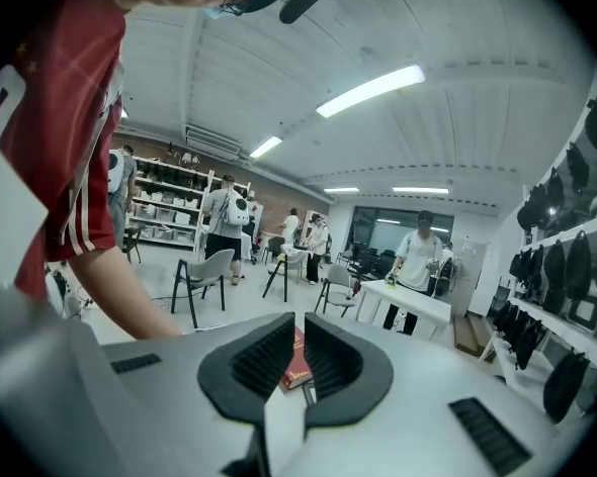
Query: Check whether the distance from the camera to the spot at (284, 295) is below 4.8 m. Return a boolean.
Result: true
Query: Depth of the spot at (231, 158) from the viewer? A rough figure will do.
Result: Looks like 370 cm.
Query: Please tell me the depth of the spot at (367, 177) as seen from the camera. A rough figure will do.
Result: Approximately 335 cm.
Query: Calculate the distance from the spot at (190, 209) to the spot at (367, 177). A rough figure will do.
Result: Around 427 cm, point to point.
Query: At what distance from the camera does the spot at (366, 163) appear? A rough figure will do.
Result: 303 cm from the camera.
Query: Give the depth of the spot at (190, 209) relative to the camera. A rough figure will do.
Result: Roughly 313 cm from the viewpoint.
